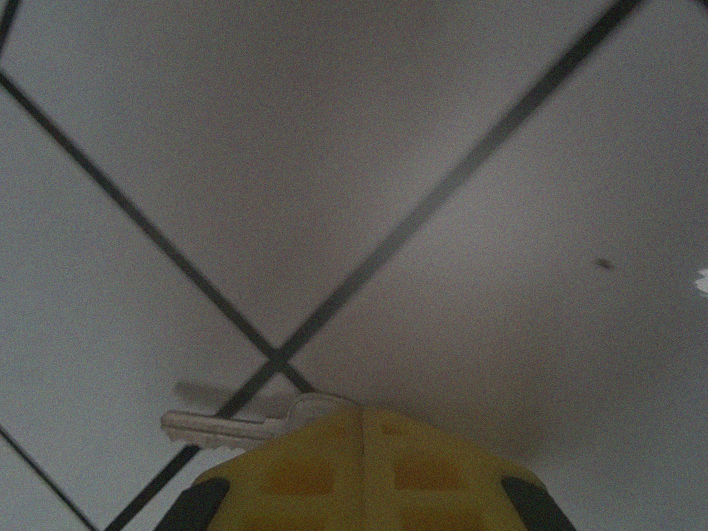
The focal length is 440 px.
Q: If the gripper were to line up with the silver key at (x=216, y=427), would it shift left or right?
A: Hmm, left.
